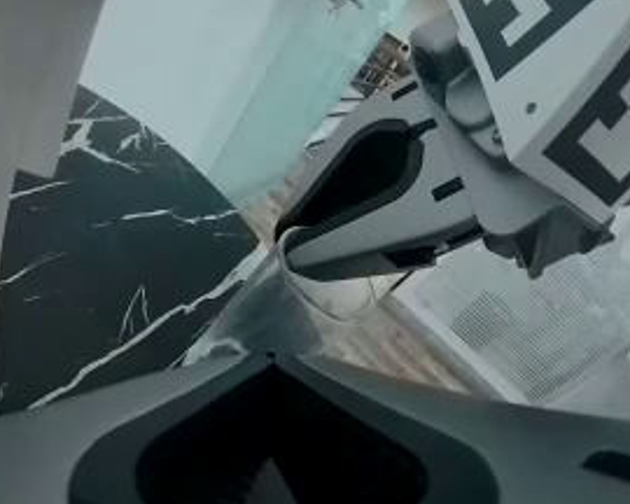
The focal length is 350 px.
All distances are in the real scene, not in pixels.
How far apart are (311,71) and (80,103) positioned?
3.080 ft

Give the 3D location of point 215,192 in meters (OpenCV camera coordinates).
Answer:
(-0.111, -0.065, 0.378)

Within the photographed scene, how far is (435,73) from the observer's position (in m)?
0.126

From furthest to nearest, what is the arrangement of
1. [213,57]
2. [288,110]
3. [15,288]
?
[288,110], [213,57], [15,288]

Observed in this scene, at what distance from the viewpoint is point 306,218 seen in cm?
18.5

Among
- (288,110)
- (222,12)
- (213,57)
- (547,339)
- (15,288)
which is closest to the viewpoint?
(15,288)

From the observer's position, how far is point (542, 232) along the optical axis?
0.117 meters

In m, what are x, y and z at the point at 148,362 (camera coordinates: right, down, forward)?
(-0.107, 0.076, 0.216)

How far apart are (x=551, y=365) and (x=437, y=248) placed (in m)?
2.312

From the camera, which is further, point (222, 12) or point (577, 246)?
point (222, 12)

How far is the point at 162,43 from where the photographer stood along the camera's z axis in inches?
23.86

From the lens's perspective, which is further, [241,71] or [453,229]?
[241,71]

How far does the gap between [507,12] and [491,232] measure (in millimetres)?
71

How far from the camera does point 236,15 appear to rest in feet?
2.330

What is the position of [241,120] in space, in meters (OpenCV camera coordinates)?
(-0.214, -0.388, 0.969)

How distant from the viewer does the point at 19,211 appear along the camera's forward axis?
8.25 inches

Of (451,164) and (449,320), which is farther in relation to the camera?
(449,320)

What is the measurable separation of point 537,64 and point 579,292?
2218mm

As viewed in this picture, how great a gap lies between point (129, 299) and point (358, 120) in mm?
198

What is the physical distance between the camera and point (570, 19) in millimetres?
70

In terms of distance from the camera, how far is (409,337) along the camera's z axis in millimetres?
2058

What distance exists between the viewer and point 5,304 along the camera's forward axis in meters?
0.172

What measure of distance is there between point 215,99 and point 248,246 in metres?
0.747
